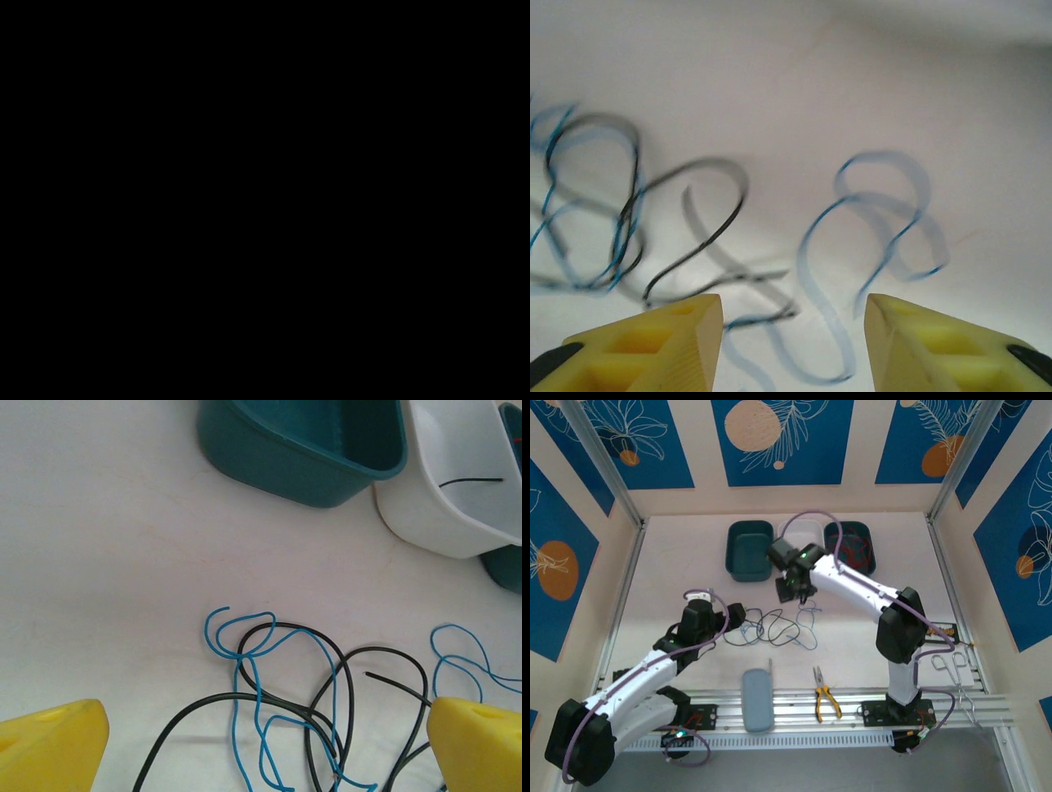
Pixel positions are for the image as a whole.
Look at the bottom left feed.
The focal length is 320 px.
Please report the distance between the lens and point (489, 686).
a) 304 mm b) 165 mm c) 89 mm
a
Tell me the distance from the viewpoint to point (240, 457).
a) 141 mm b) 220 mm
b
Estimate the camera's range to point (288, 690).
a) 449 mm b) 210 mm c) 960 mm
b
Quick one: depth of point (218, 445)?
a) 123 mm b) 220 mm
b
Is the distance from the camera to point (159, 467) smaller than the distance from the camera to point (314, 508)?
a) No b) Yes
b
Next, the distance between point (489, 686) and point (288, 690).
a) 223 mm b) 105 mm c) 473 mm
a
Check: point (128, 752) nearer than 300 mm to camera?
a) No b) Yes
b
